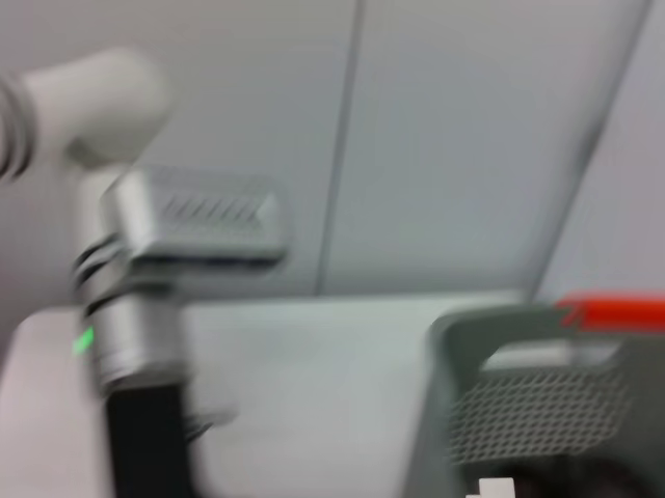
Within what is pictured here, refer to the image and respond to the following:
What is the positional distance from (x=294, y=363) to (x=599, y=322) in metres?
0.304

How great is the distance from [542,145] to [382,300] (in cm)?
25.5

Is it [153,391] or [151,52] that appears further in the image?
[151,52]

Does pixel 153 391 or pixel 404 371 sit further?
pixel 404 371

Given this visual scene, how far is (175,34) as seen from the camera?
21.04 inches

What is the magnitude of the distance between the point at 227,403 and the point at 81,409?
0.420ft

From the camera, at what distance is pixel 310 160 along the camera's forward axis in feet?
2.029

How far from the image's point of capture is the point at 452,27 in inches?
21.67

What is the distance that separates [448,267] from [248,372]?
26.6 centimetres

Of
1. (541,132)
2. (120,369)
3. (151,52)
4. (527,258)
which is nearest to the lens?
(120,369)

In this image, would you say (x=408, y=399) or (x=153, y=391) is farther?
(x=408, y=399)

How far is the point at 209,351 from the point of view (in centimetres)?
64.9

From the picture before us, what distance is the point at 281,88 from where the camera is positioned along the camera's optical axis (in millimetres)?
570

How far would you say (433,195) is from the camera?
66.0 centimetres

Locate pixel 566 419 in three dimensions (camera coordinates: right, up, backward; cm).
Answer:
(18.6, -13.6, -51.7)

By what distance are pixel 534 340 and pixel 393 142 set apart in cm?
24.9

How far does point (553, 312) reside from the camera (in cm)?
45.3

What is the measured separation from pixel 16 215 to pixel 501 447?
51.1 centimetres

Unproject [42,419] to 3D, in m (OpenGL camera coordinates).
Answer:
(-0.260, -0.147, -0.557)

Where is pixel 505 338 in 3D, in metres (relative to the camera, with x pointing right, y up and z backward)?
(0.119, -0.061, -0.450)

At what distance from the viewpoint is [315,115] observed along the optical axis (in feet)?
1.932

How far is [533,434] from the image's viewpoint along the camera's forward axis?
52.7cm

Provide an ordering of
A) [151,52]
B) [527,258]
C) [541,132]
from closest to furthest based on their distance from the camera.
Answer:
[151,52] → [541,132] → [527,258]
